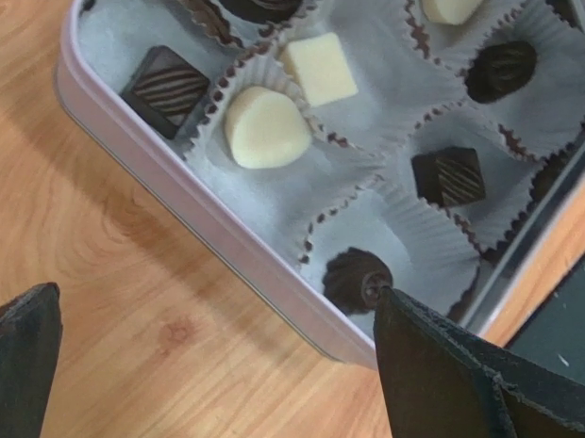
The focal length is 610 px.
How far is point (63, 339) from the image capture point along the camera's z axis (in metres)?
0.222

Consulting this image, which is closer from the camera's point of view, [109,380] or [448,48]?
[109,380]

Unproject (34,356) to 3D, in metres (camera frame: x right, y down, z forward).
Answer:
(-0.053, 0.028, 0.120)

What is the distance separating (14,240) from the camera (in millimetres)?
217

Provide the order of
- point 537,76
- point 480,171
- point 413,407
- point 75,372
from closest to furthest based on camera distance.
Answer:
point 413,407 → point 75,372 → point 480,171 → point 537,76

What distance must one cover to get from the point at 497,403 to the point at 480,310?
0.162 m

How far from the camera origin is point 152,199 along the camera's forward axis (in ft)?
0.783

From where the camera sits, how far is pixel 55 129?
226 mm

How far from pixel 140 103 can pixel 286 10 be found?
0.072 m

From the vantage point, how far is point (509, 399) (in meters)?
0.086

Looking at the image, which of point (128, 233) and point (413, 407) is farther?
point (128, 233)

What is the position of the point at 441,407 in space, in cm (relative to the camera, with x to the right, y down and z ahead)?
(2.5, 3.2, 10.7)

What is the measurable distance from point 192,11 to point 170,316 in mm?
117

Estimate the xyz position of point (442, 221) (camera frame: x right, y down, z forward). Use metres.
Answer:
(0.059, 0.001, 0.255)

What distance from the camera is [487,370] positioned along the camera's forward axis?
9.6cm

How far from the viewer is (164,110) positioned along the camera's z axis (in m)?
0.223

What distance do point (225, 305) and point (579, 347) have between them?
0.190 m

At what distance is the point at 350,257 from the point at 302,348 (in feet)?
0.145

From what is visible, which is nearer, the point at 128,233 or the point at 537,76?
the point at 128,233

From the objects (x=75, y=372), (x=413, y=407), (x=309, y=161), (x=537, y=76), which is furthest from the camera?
(x=537, y=76)

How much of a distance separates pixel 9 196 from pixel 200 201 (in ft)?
0.259

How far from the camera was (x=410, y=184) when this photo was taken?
0.272 m

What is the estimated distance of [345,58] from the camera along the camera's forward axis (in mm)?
262
